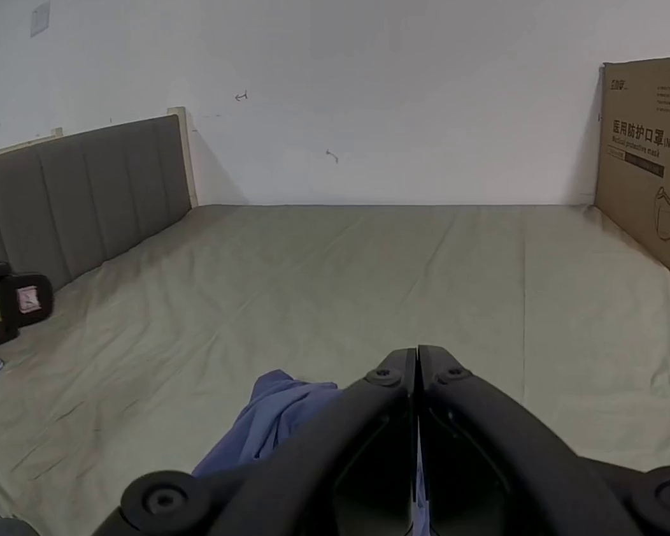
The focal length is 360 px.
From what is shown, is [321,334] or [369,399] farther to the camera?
[321,334]

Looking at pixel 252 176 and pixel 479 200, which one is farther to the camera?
pixel 252 176

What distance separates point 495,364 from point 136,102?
159.5cm

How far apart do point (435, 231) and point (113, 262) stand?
917 mm

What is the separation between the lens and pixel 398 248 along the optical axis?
0.882 m

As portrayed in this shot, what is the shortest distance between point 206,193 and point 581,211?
138.9 centimetres

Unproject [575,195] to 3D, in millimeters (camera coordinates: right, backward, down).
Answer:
(827, -1041, -229)

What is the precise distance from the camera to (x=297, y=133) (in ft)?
3.934

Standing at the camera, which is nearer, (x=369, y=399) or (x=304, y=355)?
(x=369, y=399)

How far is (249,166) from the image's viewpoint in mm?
1301

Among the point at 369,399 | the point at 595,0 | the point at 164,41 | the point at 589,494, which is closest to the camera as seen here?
the point at 589,494

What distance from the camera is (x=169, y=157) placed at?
3.979 feet

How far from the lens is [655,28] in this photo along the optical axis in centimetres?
66.3

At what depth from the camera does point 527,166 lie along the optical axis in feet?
3.425

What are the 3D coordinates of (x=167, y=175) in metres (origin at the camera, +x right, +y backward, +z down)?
(-0.618, -1.212, -0.297)

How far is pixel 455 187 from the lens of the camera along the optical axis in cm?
114.2

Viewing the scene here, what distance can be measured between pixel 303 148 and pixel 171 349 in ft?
2.789

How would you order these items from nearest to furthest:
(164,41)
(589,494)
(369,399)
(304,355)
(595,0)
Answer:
(589,494) → (369,399) → (304,355) → (595,0) → (164,41)

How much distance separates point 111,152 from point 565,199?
149.3 cm

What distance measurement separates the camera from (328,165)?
1.220 meters

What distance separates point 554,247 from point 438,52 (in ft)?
2.289

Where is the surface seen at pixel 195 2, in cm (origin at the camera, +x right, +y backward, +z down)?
(-59.4, -106.9, -93.6)

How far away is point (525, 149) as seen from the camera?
1020 millimetres
